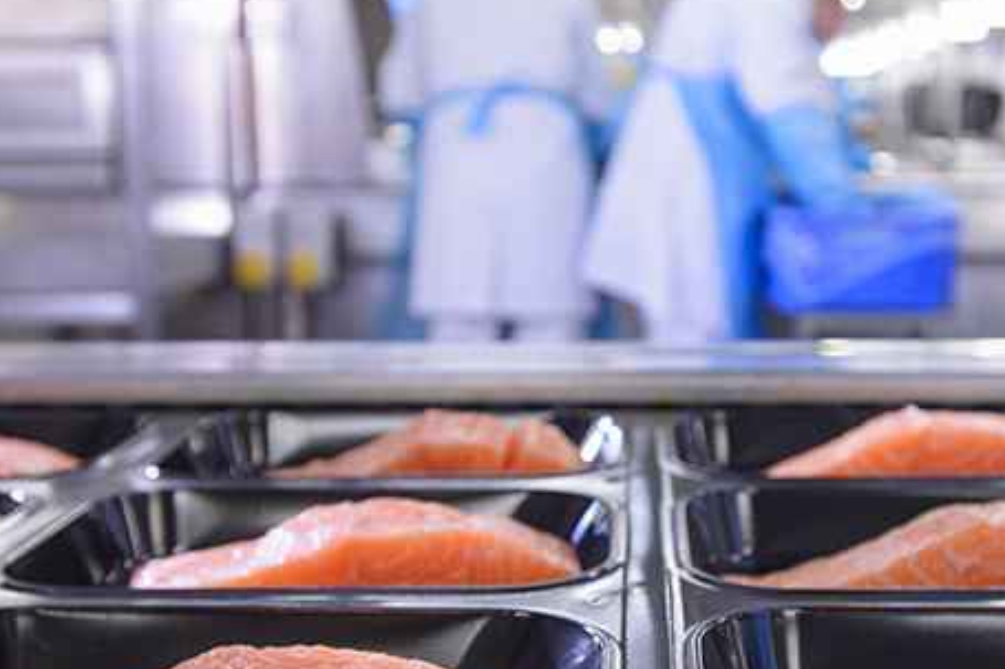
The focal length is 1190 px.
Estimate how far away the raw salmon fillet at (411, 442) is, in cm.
132.7
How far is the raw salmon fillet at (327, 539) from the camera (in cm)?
105.6
